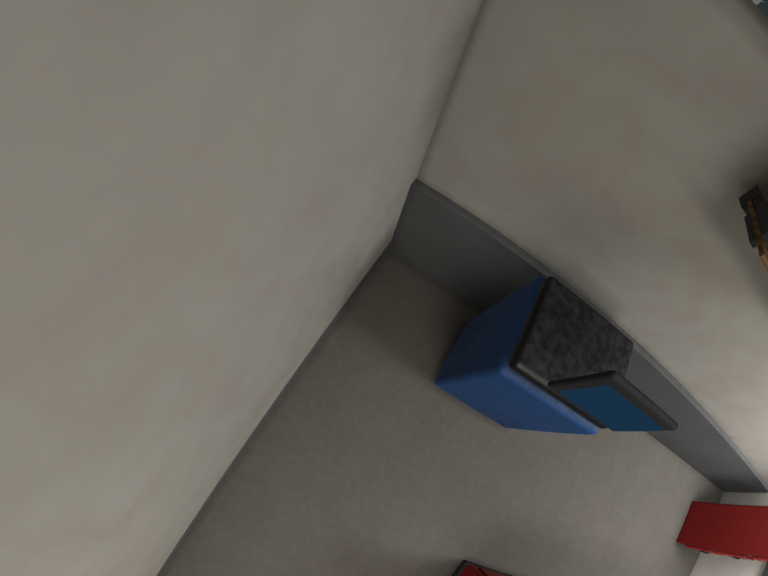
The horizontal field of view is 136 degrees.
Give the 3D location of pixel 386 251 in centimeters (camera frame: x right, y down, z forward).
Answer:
(1.9, -27.8, 245.2)

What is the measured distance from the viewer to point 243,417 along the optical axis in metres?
1.332

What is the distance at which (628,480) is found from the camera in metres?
2.090

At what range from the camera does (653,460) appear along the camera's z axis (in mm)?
2180

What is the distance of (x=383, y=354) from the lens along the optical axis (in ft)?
7.287

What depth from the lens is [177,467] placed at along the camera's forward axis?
82.2cm

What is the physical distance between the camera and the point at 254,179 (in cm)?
47.4

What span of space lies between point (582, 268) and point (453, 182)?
0.823 metres

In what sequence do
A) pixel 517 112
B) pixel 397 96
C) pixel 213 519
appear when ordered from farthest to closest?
pixel 213 519
pixel 517 112
pixel 397 96

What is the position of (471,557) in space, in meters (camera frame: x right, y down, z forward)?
(0.657, 2.022, 1.773)

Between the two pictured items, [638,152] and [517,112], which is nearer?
[638,152]

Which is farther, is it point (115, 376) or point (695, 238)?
point (695, 238)

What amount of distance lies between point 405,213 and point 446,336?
956 mm

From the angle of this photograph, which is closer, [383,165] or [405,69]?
[405,69]

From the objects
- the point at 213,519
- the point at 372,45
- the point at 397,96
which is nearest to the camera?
the point at 372,45

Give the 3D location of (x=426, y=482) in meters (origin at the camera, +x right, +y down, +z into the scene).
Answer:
(0.295, 1.350, 1.955)

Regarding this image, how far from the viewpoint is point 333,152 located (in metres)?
0.666

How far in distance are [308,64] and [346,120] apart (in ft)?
0.753

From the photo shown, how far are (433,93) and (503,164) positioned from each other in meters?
0.486

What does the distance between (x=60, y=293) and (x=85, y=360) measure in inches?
5.14

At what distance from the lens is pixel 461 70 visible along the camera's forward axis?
3.366 ft

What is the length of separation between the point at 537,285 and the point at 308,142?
1.280 m

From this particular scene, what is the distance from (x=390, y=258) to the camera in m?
2.471
